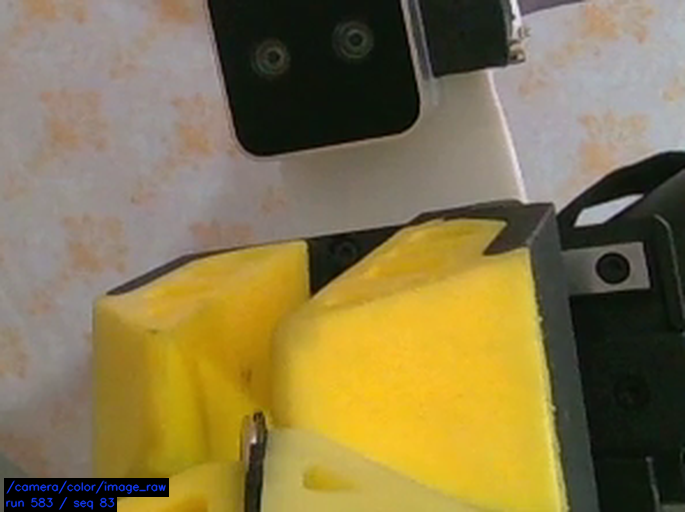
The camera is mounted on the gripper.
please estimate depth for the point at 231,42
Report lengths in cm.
18.9
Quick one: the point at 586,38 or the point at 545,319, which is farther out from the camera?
point at 586,38
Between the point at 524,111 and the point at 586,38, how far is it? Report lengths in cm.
6.3
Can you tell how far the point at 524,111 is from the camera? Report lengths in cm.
62.5
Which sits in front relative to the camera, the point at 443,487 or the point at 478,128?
point at 443,487
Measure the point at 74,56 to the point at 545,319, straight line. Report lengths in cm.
55.5
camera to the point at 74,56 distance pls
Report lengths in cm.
60.7
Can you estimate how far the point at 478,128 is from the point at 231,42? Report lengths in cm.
5.4
